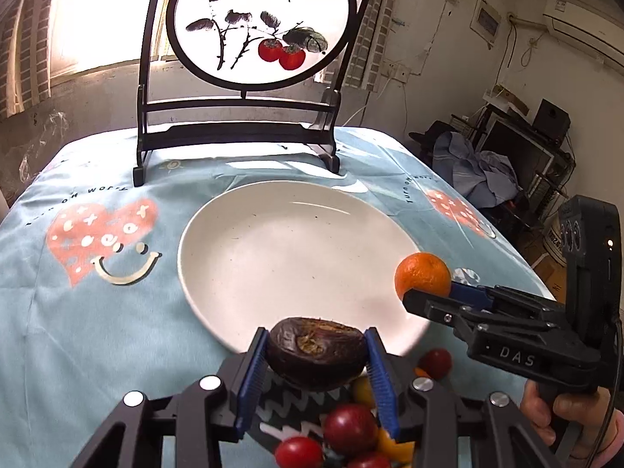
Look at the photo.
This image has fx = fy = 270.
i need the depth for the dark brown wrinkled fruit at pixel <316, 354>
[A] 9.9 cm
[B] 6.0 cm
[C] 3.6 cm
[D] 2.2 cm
A
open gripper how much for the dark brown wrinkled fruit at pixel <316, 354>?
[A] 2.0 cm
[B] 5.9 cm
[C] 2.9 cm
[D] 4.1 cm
D
